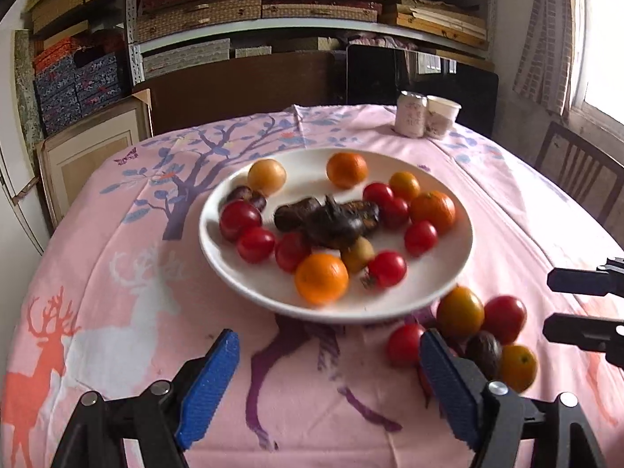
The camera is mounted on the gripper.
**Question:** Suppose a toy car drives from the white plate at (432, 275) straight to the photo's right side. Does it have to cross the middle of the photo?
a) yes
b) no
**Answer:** b) no

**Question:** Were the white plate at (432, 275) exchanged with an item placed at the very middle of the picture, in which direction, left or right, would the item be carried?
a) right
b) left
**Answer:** a) right

